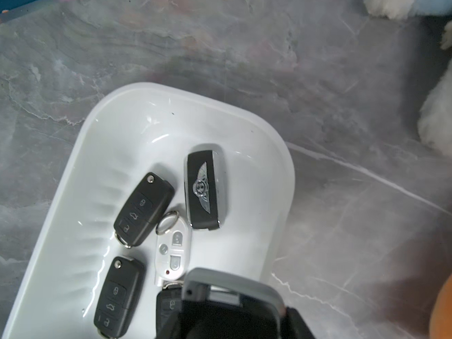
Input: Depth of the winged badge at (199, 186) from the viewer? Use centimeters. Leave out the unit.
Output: 19.8
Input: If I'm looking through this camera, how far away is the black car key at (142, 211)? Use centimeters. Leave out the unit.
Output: 20.6
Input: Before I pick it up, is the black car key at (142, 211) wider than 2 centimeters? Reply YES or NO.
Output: YES
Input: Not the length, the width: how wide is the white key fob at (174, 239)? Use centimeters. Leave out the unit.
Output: 3.0
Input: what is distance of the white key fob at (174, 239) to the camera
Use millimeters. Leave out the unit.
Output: 206
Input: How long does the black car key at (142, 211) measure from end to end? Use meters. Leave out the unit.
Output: 0.067
